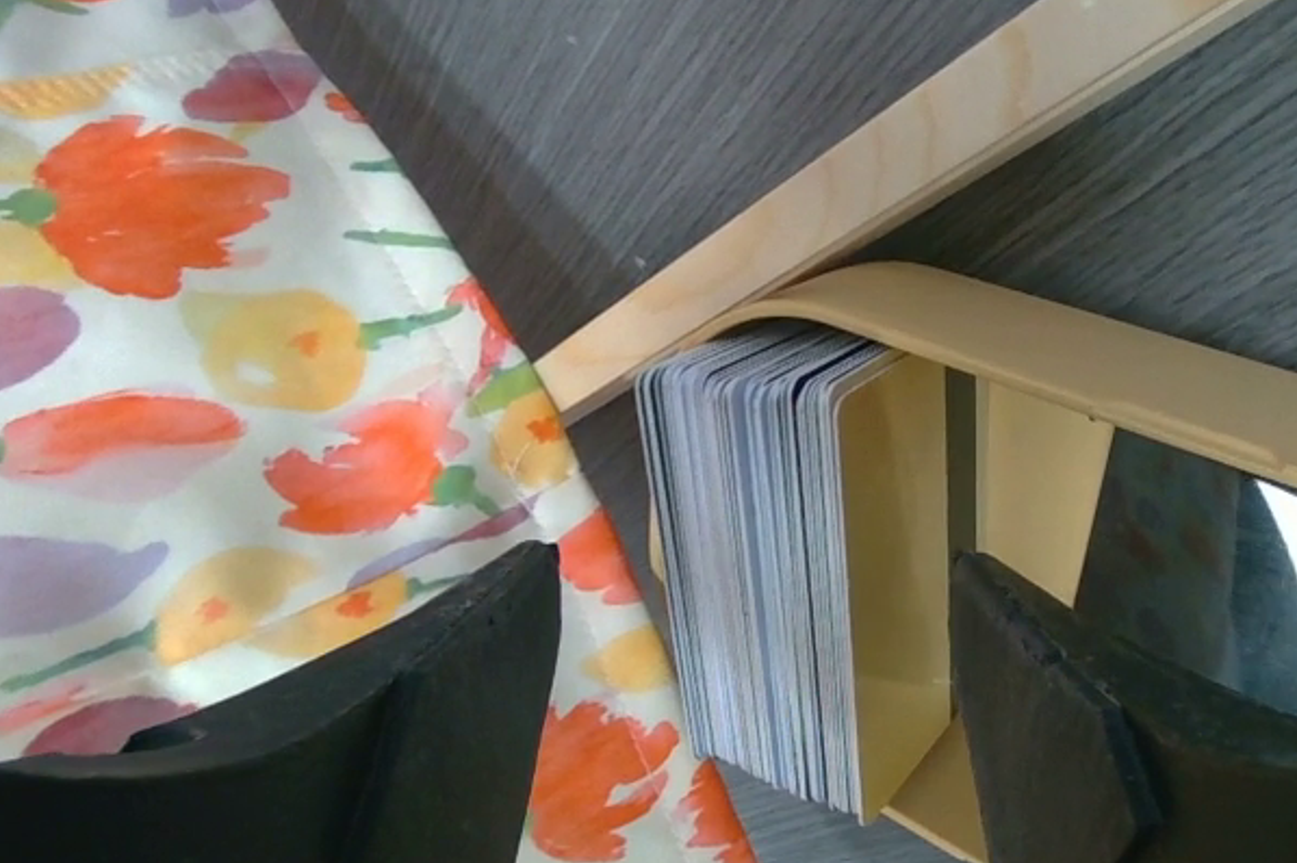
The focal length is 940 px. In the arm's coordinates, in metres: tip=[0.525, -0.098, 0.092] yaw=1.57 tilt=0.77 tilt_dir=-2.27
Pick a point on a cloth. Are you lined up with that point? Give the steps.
Cloth: pixel (209, 434)
Where the gripper would land if lowered straight down: (791, 532)
Gap right in the picture ≈ -0.109 m
Gap up in the picture ≈ 0.005 m
Picture right, in the arm's axes = (cos(yaw), sin(yaw)) = (cos(1.57), sin(1.57)) = (0.001, 1.000)
Picture up, in the arm's axes = (-sin(yaw), cos(yaw)) = (-1.000, 0.001)
Move = gap right × picture right + gap up × picture up = -0.109 × (0.001, 1.000) + 0.005 × (-1.000, 0.001) = (-0.005, -0.109) m
Target = tip + move = (0.525, -0.098) + (-0.005, -0.109) = (0.520, -0.207) m
Distance to move = √((-0.005)² + (-0.109)²) = 0.109 m
Lined up (within 0.02 m)? 0.109 ≥ 0.02, so no
